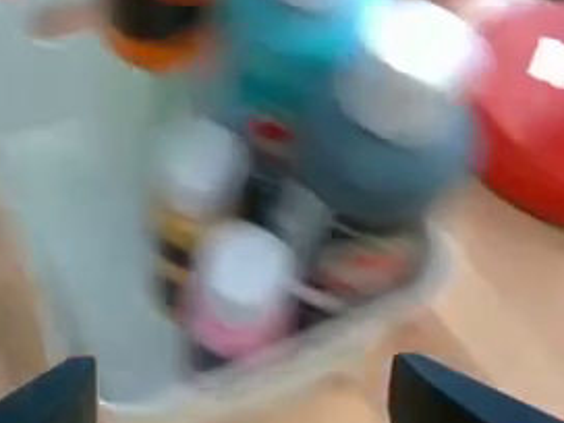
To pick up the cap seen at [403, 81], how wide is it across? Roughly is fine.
about 3 centimeters
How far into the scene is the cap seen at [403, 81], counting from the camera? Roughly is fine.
about 16 centimeters
